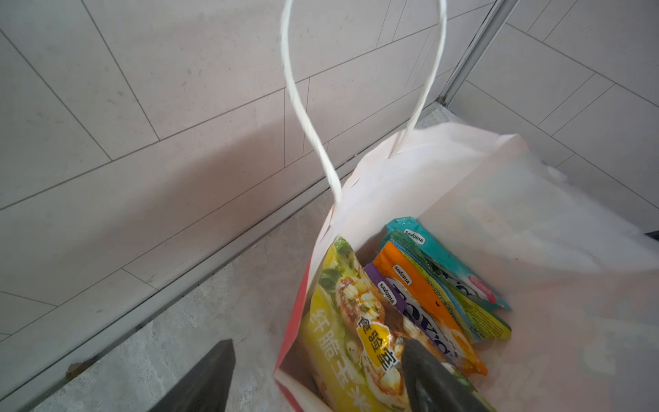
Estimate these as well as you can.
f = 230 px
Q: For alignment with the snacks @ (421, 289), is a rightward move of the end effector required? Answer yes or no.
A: yes
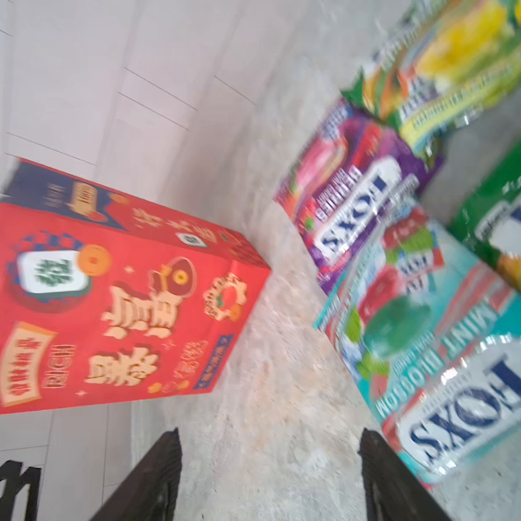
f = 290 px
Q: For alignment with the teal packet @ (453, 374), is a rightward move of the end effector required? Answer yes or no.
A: yes
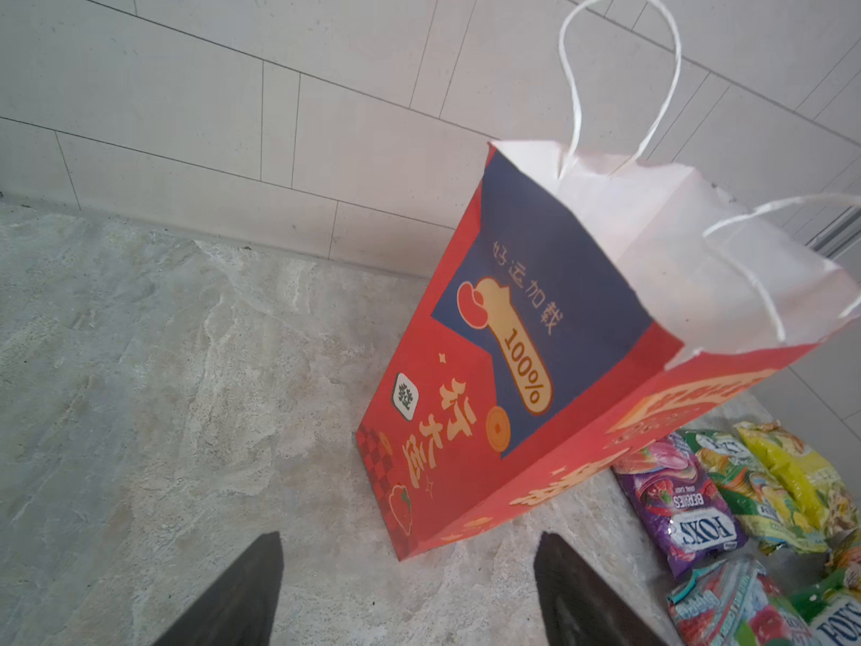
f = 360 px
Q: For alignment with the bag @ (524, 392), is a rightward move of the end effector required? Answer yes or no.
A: yes
